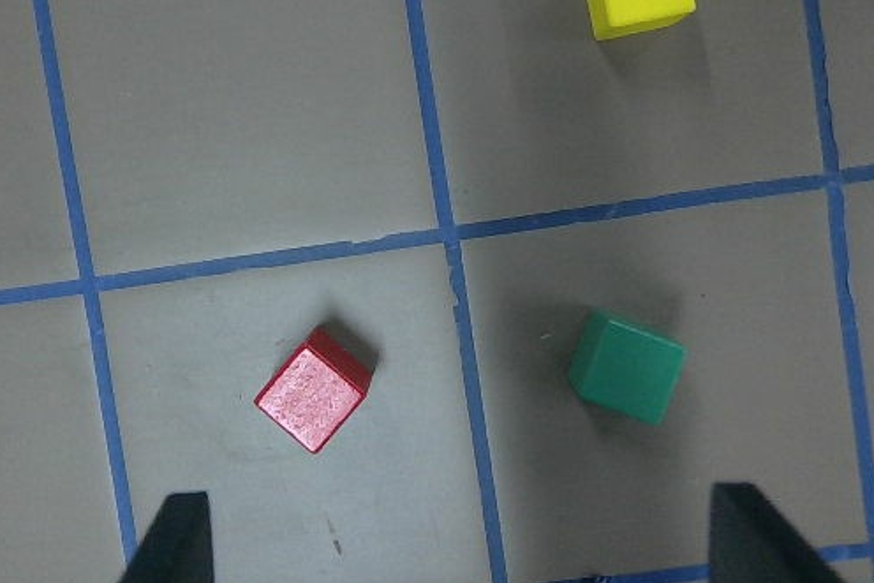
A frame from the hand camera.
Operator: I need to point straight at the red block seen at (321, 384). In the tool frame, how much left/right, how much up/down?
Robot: 5.6 cm left; 8.1 cm down.
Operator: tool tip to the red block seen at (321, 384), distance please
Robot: 33.2 cm.
